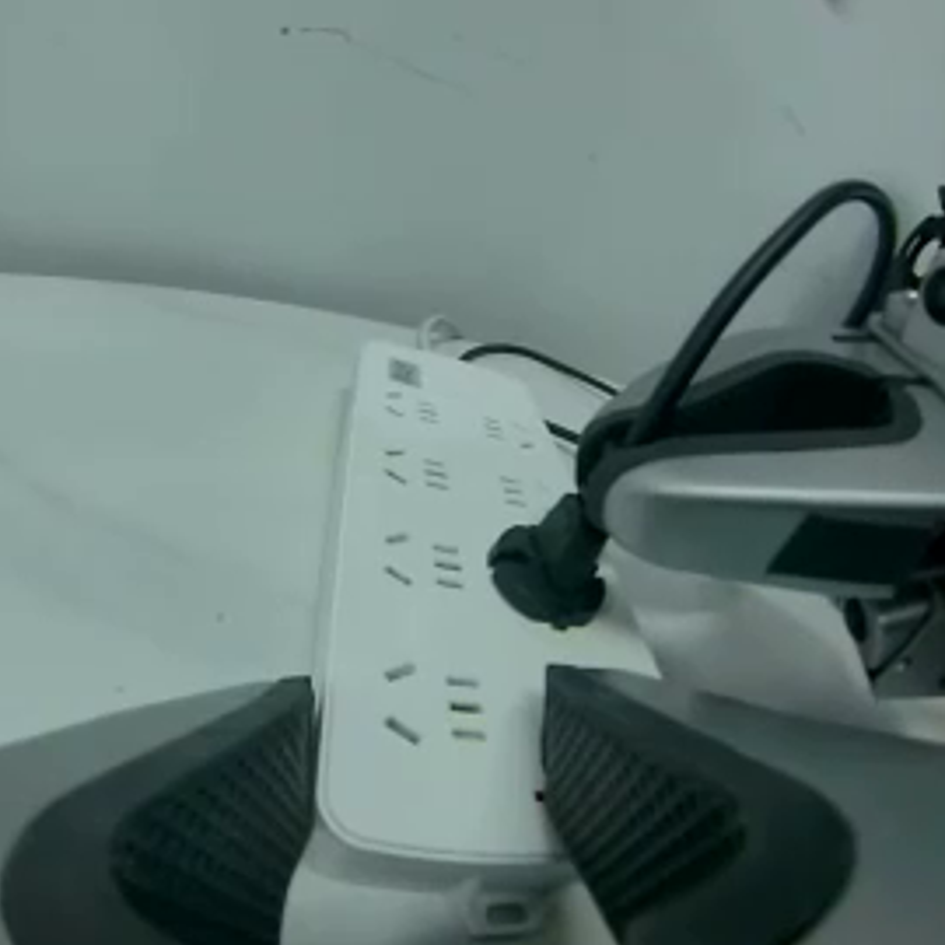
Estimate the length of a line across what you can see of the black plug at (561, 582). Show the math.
Physical span ≈ 3.2 cm
Opposite edges: (528, 525), (584, 621)
Span in the image = √((584 - 528)² + (621 - 525)²) = 111 px
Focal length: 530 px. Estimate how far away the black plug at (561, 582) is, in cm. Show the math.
Depth = focal length × physical span / span in the image = 530 × 3.2 / 111 = 15.3 cm
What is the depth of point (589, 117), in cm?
39.7
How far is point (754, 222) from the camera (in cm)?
53.7
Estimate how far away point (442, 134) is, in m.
0.360
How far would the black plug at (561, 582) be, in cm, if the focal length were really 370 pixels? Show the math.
Depth = focal length × physical span / span in the image = 370 × 3.2 / 111 = 10.7 cm
